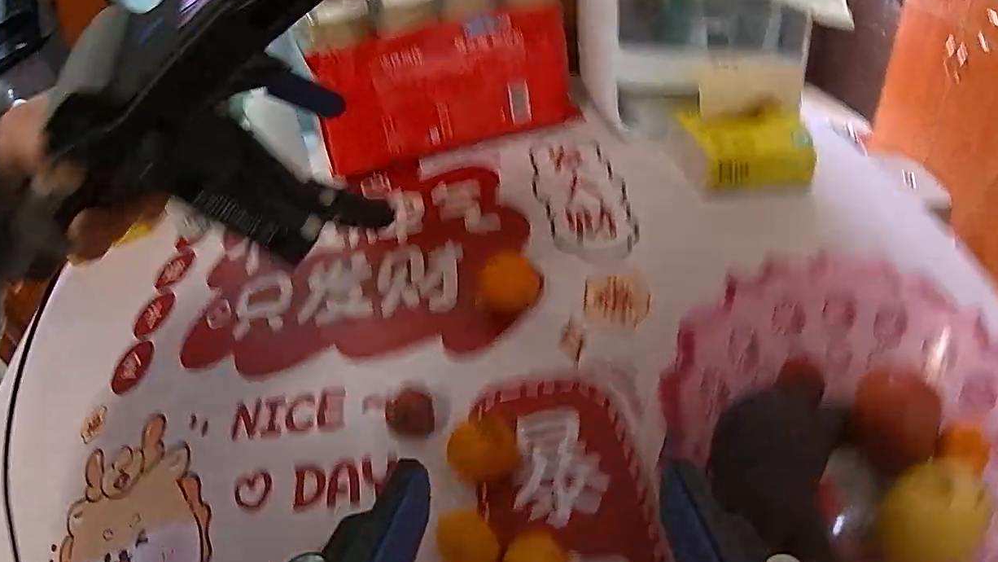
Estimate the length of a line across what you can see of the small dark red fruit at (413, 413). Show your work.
Physical size ~ 3.0 cm
Edge pixels: (384, 413), (434, 413)
Size in pixels = 434 - 384 = 50 px
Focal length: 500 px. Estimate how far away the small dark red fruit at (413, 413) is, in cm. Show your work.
Depth = focal length * physical size / size in pixels = 500 * 3.0 / 50 = 30.0 cm
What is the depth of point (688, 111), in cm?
47.2
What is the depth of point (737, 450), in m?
0.198
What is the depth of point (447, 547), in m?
0.231
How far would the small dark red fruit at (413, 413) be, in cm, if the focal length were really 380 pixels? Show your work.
Depth = focal length * physical size / size in pixels = 380 * 3.0 / 50 = 22.8 cm
